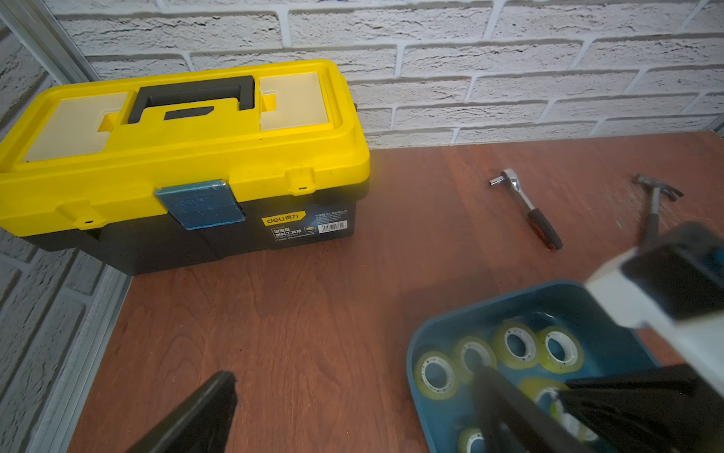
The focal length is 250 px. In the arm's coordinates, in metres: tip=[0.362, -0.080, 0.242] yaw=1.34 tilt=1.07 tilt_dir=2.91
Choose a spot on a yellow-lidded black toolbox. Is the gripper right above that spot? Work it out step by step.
Yellow-lidded black toolbox: pixel (159, 172)
Going straight down, the gripper lands at: (355, 404)
Error right in the picture ~ -0.184 m
Error up in the picture ~ 0.165 m
Picture right, in the arm's axes = (cos(yaw), sin(yaw)) = (cos(1.34), sin(1.34)) = (0.229, 0.973)
Picture up, in the arm's axes = (-sin(yaw), cos(yaw)) = (-0.973, 0.229)
Move = error right * picture right + error up * picture up = -0.184 * (0.229, 0.973) + 0.165 * (-0.973, 0.229) = (-0.203, -0.141) m
Goal = tip + move = (0.362, -0.080) + (-0.203, -0.141) = (0.159, -0.221) m
Length of the move = sqrt((-0.203)**2 + (-0.141)**2) = 0.247 m
Lined up (within 0.02 m)? 0.247 >= 0.02, so no
